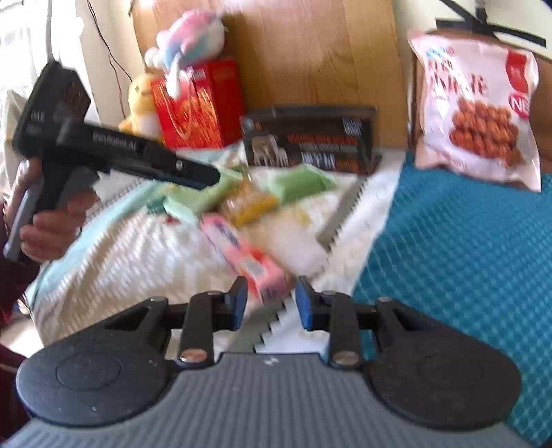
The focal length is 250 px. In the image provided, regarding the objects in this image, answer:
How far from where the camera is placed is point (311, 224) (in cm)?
24.4

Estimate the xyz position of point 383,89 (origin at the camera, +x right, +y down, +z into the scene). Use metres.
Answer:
(0.193, -0.222, 0.363)

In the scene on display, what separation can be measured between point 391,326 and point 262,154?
33.1 cm

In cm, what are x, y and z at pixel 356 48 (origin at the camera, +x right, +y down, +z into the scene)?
(14.2, -28.2, 33.6)

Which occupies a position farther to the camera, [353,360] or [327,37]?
[327,37]

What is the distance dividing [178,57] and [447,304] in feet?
1.788

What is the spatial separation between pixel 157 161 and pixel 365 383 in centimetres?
18.0

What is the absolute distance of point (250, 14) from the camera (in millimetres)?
399

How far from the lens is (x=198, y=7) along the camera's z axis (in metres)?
0.447

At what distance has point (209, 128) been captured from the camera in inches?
20.02

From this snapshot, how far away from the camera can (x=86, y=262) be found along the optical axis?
0.248m

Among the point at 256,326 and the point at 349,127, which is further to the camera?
the point at 349,127

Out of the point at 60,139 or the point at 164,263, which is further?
the point at 164,263

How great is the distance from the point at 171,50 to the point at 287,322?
1.693 feet

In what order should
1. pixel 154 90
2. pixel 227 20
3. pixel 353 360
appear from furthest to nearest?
pixel 154 90, pixel 227 20, pixel 353 360

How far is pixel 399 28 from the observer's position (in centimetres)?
27.2

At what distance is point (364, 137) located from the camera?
0.287m

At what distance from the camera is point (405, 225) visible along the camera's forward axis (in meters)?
0.215

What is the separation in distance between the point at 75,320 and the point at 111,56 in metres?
0.872

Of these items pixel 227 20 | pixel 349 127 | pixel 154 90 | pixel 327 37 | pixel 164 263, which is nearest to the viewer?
pixel 164 263

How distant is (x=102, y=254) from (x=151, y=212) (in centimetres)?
8.8

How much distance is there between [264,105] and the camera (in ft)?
1.716

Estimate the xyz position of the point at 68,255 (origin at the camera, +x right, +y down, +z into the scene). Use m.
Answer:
(-0.279, 0.049, 0.275)
